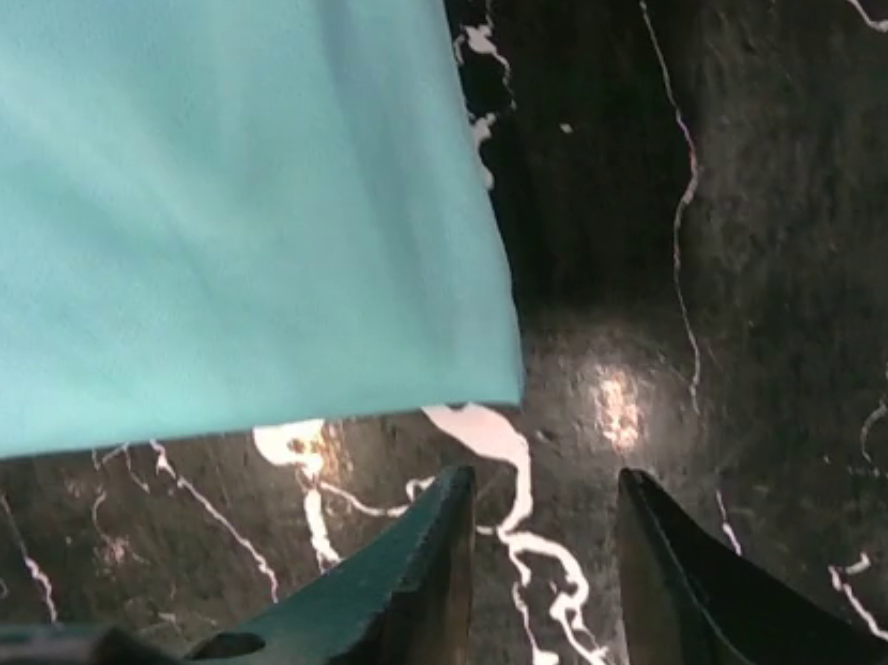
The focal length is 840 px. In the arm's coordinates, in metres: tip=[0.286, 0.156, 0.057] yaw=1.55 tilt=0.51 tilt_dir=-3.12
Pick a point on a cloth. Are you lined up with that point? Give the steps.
Cloth: pixel (174, 195)
Spot straight below the gripper: (549, 390)
Offset right in the image ~ -0.070 m
Offset up in the image ~ 0.049 m
Image right, in the arm's axes = (cos(yaw), sin(yaw)) = (cos(1.55), sin(1.55)) = (0.021, 1.000)
Image up, in the arm's axes = (-sin(yaw), cos(yaw)) = (-1.000, 0.021)
Move = offset right * image right + offset up * image up = -0.070 * (0.021, 1.000) + 0.049 * (-1.000, 0.021) = (-0.050, -0.069) m
New position = tip + move = (0.286, 0.156) + (-0.050, -0.069) = (0.236, 0.087) m
Length of the move = sqrt((-0.050)**2 + (-0.069)**2) = 0.085 m
Lined up (within 0.02 m)? 0.085 >= 0.02, so no
